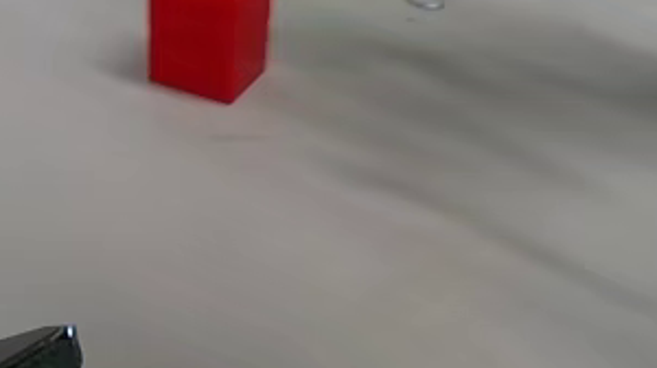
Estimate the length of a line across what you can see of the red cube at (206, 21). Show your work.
Real size ~ 3.9 cm
Endpoints: (150, 21), (268, 21)
Size in the image = 268 - 150 = 118 px
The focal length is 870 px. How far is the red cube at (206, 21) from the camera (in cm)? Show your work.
Depth = focal length * real size / size in the image = 870 * 3.9 / 118 = 28.8 cm
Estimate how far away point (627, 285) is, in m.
0.235
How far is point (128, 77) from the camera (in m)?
0.289
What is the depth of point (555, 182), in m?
0.270
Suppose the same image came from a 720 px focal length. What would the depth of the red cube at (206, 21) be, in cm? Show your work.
Depth = focal length * real size / size in the image = 720 * 3.9 / 118 = 23.8 cm
